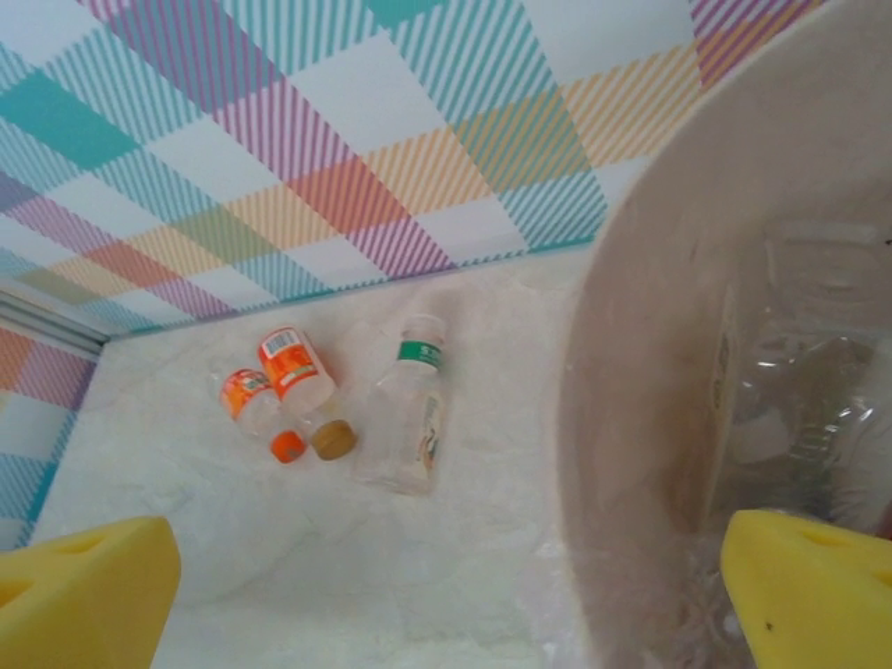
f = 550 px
Suppose the planner flips the frame vertically. Which side, right or left, holds the orange cap seen at (286, 446)? left
Suppose you set the bottle seen at (397, 453) and the brown cap seen at (332, 439) one over the other. Which one could be fully concealed beneath the other, the bottle seen at (397, 453) or the brown cap seen at (332, 439)? the brown cap
With a close-up lens at one fixed working distance, which of the bottle seen at (397, 453) or the brown cap seen at (332, 439) would take more scanning to image completely? the bottle
